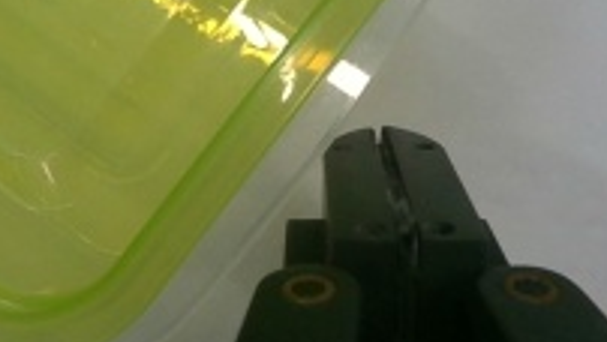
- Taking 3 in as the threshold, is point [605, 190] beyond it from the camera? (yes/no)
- Yes.
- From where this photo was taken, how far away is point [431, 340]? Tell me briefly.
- Estimated at 3.0 in.
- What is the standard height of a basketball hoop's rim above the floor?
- 10 feet (3.05 m)
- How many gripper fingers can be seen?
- Two
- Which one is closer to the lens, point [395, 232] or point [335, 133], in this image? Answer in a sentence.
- Point [395, 232] is nearer the lens.
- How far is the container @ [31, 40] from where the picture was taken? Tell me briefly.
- Somewhere near 5.7 in.
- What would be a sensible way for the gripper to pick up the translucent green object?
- Grip its rim gently
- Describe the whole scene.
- A black two-fingered gripper points up from the bottom of the view, with its fingers close together. To its left is part of a translucent yellow-green plastic object with a clear edge and bright reflections. Both are seen against a plain, pale surface.
